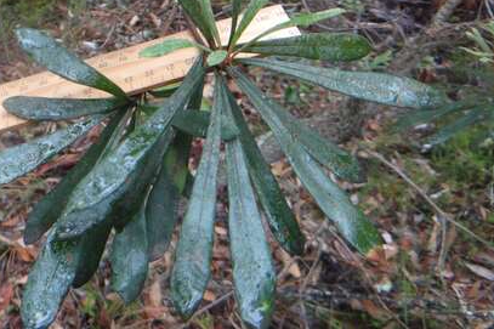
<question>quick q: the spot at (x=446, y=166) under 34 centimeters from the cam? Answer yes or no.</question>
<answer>no</answer>
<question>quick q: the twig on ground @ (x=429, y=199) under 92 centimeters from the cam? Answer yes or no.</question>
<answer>yes</answer>
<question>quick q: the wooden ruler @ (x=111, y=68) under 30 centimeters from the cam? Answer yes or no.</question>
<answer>no</answer>
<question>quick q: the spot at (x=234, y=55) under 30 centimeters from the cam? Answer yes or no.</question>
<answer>no</answer>
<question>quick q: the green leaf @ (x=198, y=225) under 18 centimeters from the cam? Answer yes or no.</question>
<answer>no</answer>
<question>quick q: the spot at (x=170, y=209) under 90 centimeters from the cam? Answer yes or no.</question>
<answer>yes</answer>
